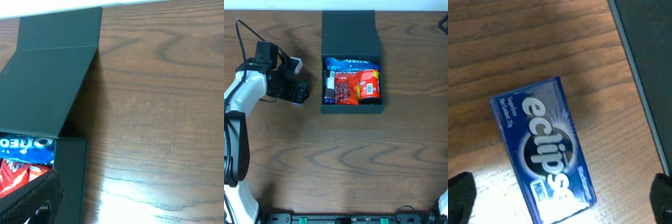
Report the distance the open box at (x=72, y=180) lies ahead of the fingertips along the gripper's heading. Roughly is fine.
17 cm

The open box at (x=72, y=180), left or right of the fingertips, and how much? Roughly is fine.
11 cm left

